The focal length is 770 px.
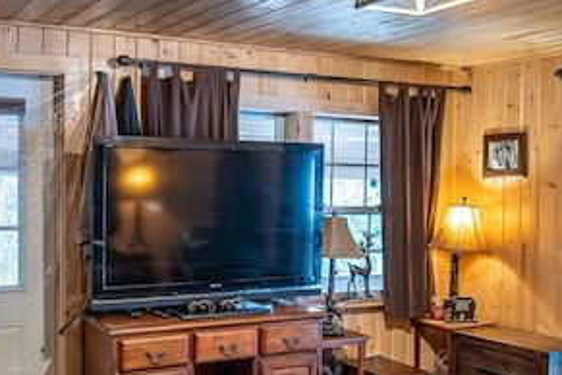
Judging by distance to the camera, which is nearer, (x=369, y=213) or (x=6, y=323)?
(x=6, y=323)

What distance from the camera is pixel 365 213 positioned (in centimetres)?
504

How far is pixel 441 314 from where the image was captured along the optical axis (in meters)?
5.05

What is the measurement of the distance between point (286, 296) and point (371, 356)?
92cm

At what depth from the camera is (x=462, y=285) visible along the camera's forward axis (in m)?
5.25

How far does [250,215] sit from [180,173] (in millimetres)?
477

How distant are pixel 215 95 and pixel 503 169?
6.29ft

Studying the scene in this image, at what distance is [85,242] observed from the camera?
385cm

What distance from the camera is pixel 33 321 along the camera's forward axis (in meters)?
3.89

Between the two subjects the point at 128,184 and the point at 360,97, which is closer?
the point at 128,184

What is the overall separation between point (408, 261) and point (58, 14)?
2633 mm

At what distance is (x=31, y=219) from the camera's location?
389 centimetres

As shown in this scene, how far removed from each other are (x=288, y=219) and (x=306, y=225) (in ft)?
0.40

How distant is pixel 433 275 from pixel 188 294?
201cm

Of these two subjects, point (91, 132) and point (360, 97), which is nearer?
point (91, 132)

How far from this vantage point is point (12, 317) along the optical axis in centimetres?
384

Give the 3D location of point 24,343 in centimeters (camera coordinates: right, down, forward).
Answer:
(-134, 81, 386)

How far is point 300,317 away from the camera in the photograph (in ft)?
13.2

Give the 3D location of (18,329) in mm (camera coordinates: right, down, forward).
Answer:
(-1366, 737, 3850)

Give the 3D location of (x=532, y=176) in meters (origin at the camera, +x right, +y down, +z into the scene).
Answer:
(1.51, -0.06, 4.79)

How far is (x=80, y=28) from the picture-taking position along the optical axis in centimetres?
396
